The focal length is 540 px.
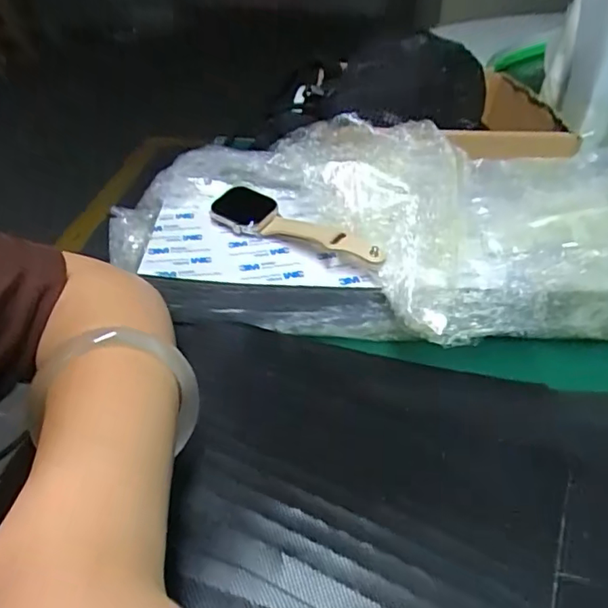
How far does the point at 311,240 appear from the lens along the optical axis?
345 millimetres

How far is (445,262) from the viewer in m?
0.33

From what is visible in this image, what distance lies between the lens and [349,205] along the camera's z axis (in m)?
0.36

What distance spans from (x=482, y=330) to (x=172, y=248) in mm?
194

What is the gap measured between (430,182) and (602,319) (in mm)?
136

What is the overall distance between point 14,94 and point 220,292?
415 mm

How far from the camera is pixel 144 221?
0.39 m

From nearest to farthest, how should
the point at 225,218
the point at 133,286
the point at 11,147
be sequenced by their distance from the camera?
the point at 133,286 < the point at 225,218 < the point at 11,147

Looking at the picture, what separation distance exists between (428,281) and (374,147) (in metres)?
0.12

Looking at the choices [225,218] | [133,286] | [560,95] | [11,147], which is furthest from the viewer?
[11,147]

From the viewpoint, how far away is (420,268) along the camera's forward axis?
31.7 centimetres

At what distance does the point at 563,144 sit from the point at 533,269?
0.17 metres

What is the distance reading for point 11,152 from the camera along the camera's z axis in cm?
62.4

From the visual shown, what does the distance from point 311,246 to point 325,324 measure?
2.02 inches

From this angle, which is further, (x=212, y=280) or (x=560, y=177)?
(x=560, y=177)

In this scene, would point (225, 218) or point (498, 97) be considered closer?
point (225, 218)

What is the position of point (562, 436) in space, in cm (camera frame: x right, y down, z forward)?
(14.5, 7.4, 30.5)

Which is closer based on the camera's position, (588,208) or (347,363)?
(347,363)

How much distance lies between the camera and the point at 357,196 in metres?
0.36

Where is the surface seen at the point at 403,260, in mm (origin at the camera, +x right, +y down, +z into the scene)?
(59, -26, 318)

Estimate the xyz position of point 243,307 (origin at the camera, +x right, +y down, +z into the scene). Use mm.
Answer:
(-37, 2, 330)

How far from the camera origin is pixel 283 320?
13.17 inches

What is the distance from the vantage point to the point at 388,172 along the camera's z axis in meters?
0.37
